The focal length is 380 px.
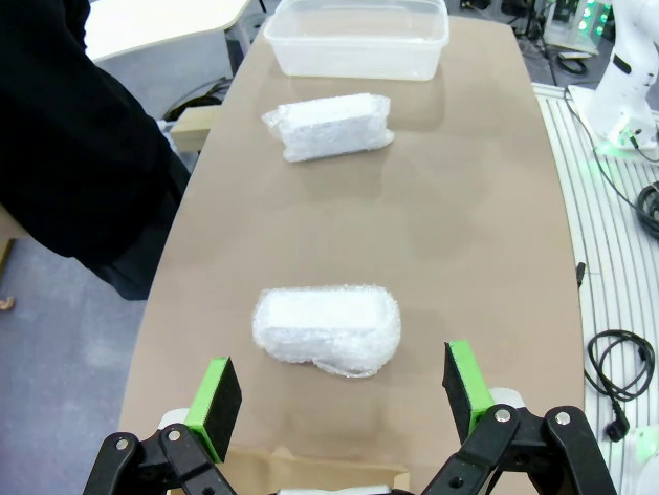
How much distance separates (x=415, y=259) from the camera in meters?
0.492

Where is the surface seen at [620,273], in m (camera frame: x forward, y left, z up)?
(0.574, -0.553, -0.047)

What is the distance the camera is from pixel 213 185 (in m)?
0.587

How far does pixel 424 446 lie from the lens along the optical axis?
384 millimetres

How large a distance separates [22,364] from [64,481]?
673 mm

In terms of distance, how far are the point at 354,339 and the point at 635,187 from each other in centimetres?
75.7

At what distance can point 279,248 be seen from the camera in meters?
0.522

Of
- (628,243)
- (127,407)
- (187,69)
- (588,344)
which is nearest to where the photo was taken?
(127,407)

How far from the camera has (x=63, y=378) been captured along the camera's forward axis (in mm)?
1423

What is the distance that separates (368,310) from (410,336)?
0.324 ft

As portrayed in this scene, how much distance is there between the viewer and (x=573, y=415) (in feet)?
0.278

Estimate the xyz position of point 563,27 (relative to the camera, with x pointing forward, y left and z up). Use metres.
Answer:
(2.005, -1.632, 1.558)

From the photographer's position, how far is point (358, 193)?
1.799 ft

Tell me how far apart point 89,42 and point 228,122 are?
0.846 m

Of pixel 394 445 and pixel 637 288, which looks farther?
pixel 637 288

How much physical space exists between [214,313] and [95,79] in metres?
0.431

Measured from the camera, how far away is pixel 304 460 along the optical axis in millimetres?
389

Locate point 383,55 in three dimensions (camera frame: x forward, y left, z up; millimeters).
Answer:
(597, -93, 332)

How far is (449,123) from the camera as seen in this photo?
23.51 inches

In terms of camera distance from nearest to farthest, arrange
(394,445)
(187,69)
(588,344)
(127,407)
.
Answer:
(394,445), (127,407), (588,344), (187,69)

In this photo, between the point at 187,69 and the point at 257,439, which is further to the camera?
the point at 187,69

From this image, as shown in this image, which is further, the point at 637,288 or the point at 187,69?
the point at 187,69

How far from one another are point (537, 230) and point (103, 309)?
1758 millimetres
